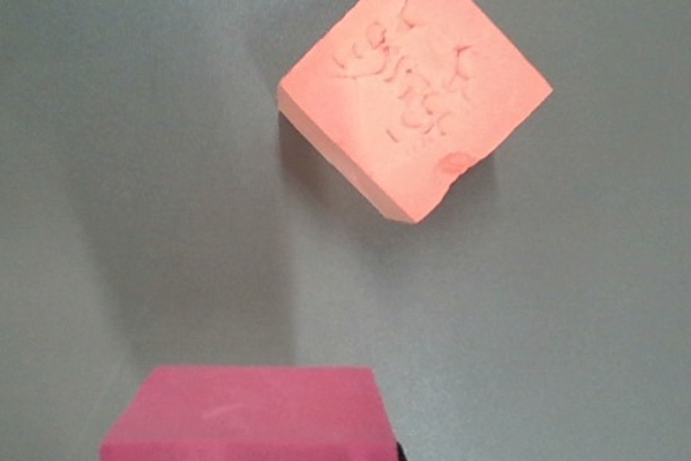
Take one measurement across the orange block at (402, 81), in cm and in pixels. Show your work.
Physical size ≈ 6.1 cm
Opposite edges: (340, 19), (481, 160)
Apparent size = √((481 - 340)² + (160 - 19)²) = 199 px
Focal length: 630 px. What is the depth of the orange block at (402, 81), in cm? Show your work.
Distance = focal length × physical size / apparent size = 630 × 6.1 / 199 = 19.3 cm
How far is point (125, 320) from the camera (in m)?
0.26
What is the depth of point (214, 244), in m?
0.25
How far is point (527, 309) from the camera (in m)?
0.26
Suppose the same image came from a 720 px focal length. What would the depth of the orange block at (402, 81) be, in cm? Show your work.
Distance = focal length × physical size / apparent size = 720 × 6.1 / 199 = 22.1 cm
